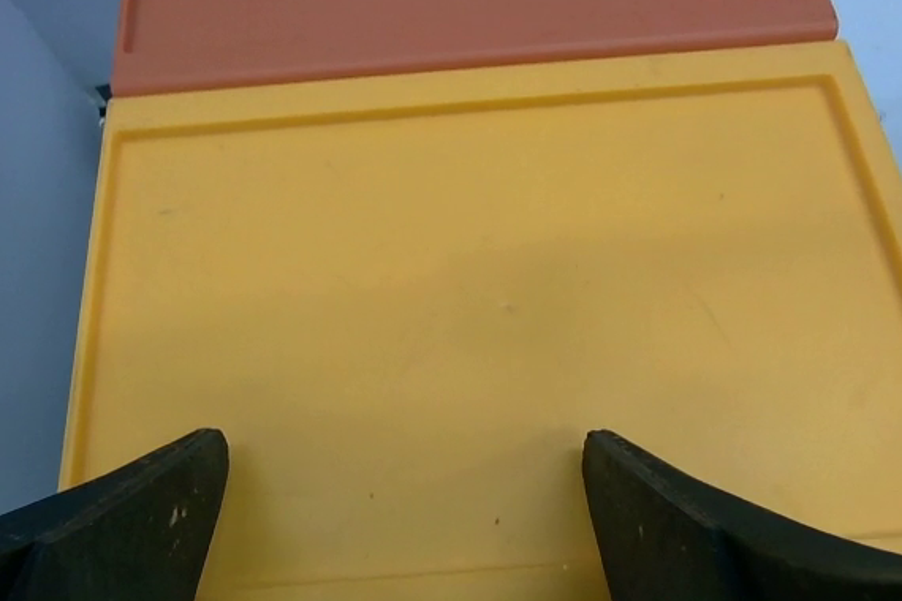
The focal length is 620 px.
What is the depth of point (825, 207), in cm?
17.3
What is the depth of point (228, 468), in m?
0.154
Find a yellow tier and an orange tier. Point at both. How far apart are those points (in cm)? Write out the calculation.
Yellow tier: at (472, 353), depth ~ 16.5 cm
Orange tier: at (472, 21), depth ~ 19.9 cm
Difference in the image plane ~ 10.9 cm
Depth difference = 19.9 - 16.5 = 3.4 cm
Straight-line distance = sqrt(difference in the image plane**2 + depth difference**2) = sqrt(10.9**2 + 3.4**2) = 11.4 cm
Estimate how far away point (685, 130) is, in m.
0.184
